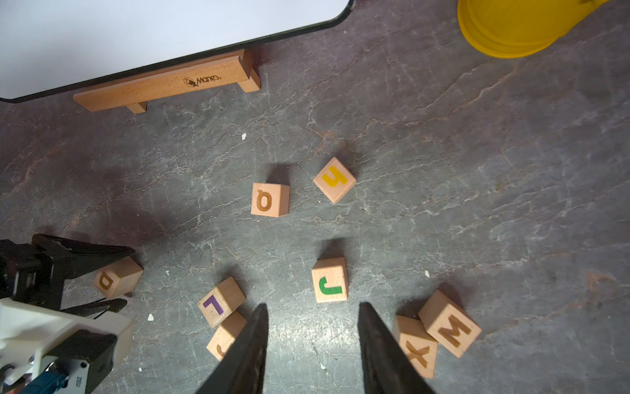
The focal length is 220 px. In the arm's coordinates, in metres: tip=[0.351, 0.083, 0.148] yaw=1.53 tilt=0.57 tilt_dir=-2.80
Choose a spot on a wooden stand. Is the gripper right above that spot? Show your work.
Wooden stand: pixel (167, 82)
Going straight down, the gripper lands at: (343, 254)
Gap right in the image ≈ -0.159 m
Gap up in the image ≈ 0.153 m
Image right, in the arm's axes = (cos(yaw), sin(yaw)) = (cos(1.53), sin(1.53)) = (0.041, 0.999)
Image up, in the arm's axes = (-sin(yaw), cos(yaw)) = (-0.999, 0.041)
Move = gap right × image right + gap up × image up = -0.159 × (0.041, 0.999) + 0.153 × (-0.999, 0.041) = (-0.159, -0.153) m
Target = tip + move = (0.351, 0.083) + (-0.159, -0.153) = (0.192, -0.070) m
Distance to move = √((-0.159)² + (-0.153)²) = 0.221 m
Lined up (within 0.02 m)? 0.221 ≥ 0.02, so no
